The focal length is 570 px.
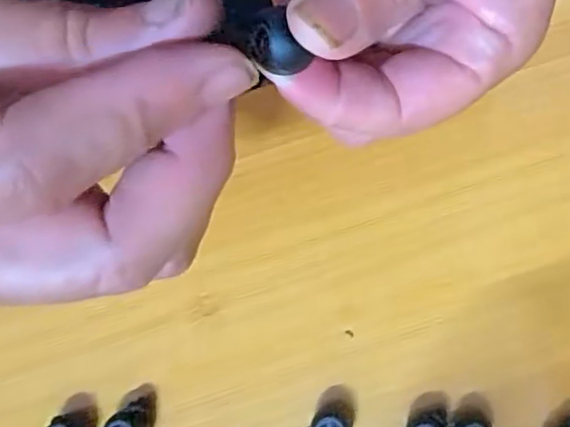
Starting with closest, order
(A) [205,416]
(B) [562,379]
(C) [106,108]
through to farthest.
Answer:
(C) [106,108] → (B) [562,379] → (A) [205,416]

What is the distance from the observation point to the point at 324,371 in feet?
0.78

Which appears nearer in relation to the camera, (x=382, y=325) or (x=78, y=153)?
(x=78, y=153)

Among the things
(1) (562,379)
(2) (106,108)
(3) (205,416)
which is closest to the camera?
(2) (106,108)

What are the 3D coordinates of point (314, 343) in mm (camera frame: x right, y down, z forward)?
(14, 52, 241)

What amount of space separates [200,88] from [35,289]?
0.172 feet

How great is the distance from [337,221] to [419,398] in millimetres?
79

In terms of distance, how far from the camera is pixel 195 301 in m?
0.26

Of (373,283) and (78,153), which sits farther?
(373,283)

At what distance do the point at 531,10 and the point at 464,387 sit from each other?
15.1 centimetres

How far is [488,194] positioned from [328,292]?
0.08 meters

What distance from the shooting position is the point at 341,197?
244mm

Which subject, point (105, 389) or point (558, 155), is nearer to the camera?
point (558, 155)

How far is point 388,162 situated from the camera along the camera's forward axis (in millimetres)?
240

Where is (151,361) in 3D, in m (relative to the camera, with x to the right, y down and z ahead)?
(-0.049, 0.058, 0.256)

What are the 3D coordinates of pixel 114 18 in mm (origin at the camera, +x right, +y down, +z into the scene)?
(-33, -41, 132)

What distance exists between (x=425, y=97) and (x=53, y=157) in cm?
8.8

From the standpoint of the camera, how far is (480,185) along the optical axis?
0.23m

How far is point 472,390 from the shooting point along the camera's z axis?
0.23m

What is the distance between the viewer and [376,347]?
23.6 centimetres

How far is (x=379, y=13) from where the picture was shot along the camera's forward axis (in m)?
0.14

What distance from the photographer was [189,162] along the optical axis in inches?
5.30

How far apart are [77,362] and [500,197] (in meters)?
0.18
